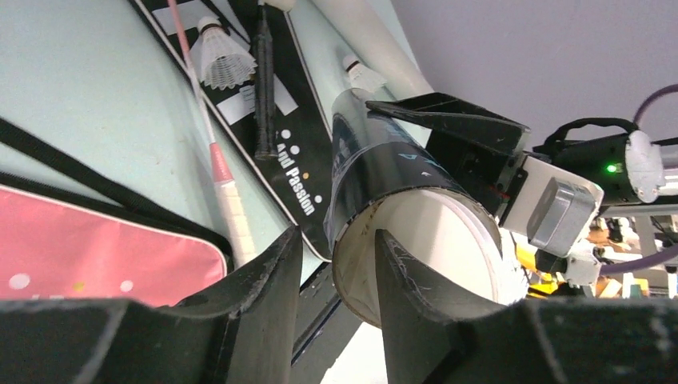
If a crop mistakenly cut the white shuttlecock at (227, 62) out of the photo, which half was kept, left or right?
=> Right
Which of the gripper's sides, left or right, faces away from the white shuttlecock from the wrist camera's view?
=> Right
